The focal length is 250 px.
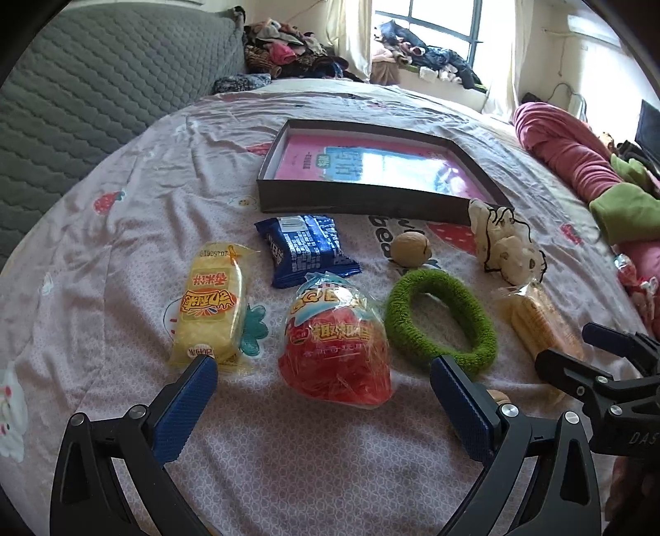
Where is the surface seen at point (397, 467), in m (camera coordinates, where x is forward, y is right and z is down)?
(0.102, 0.037, 0.095)

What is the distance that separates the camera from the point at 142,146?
36.9 centimetres

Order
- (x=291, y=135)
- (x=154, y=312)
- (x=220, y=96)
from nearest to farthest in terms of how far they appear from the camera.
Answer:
(x=154, y=312), (x=291, y=135), (x=220, y=96)

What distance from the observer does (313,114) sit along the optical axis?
0.472 m

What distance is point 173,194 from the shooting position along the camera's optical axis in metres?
0.258

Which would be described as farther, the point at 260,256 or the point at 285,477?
the point at 260,256

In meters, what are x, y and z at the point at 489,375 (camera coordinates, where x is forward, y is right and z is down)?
(0.135, 0.108, 0.061)

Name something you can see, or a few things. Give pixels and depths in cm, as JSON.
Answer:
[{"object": "red snack bag", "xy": [336, 349], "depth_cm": 10.4}]

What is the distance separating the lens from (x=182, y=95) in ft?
2.148

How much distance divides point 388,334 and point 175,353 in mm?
127

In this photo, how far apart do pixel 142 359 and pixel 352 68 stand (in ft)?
8.110

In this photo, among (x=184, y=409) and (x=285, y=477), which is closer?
(x=184, y=409)

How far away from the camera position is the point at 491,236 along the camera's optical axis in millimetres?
171

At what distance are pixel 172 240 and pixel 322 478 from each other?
0.223 m

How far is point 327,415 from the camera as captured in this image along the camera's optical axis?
0.123 m

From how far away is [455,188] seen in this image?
0.308 metres

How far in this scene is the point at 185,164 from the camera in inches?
12.47

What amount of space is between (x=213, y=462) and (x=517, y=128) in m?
1.194
